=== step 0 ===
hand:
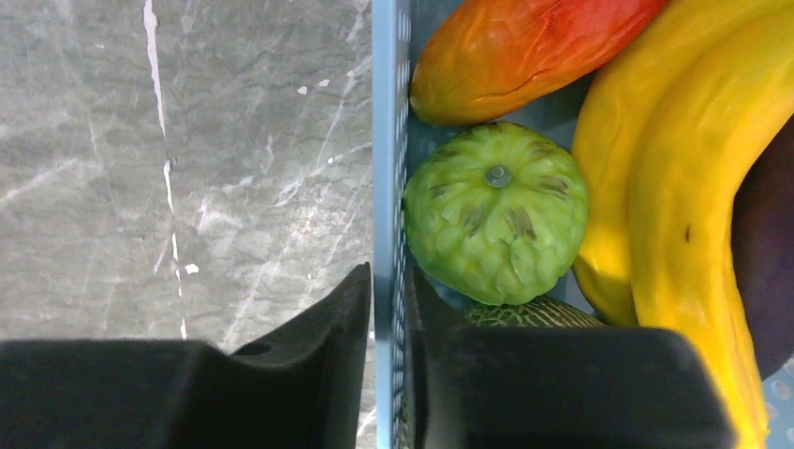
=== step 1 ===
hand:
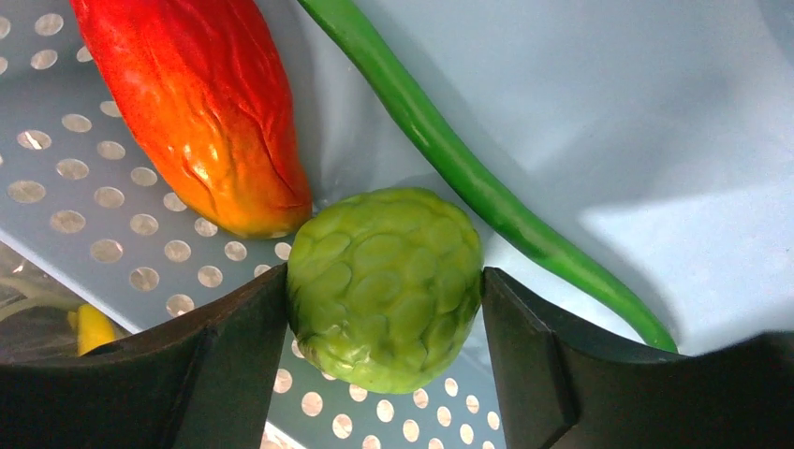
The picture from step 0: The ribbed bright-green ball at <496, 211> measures 6.9cm across.
